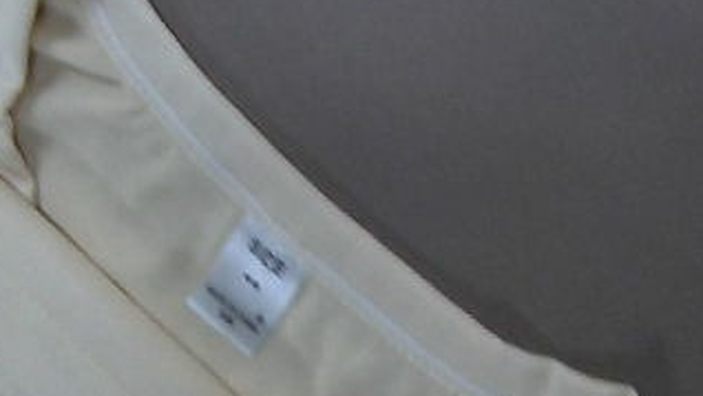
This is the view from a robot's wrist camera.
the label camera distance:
24.7 centimeters.
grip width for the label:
2.2 centimeters.
